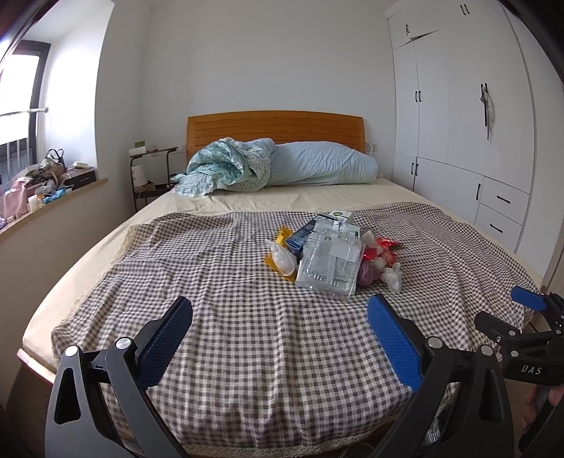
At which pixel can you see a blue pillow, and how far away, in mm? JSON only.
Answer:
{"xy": [324, 164], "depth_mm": 1356}

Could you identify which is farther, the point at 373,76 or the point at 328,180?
the point at 373,76

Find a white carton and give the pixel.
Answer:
(343, 215)

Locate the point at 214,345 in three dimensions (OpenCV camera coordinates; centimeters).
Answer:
(-10.0, 16.8, 29.7)

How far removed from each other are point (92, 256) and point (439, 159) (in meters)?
2.302

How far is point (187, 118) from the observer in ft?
5.750

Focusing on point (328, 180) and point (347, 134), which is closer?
point (328, 180)

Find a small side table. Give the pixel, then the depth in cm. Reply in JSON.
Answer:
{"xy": [151, 165], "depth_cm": 161.3}

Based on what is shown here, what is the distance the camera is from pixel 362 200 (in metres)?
1.080

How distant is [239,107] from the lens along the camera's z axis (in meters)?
1.782

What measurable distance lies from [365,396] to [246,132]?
2016 mm

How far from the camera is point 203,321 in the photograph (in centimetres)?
34.0

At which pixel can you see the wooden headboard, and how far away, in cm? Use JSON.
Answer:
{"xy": [274, 126], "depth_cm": 182.2}

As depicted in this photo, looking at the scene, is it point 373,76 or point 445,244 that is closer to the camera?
point 445,244

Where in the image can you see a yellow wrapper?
(282, 236)

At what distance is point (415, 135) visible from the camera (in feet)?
5.414

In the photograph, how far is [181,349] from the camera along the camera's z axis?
0.921 feet

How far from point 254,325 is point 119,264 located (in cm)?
43.3

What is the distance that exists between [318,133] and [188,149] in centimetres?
122.5

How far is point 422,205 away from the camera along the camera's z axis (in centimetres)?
88.2

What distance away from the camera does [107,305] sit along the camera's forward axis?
1.120ft

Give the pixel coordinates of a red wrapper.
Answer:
[382,248]

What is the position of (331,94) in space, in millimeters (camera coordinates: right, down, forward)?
(523, -1424, 1786)
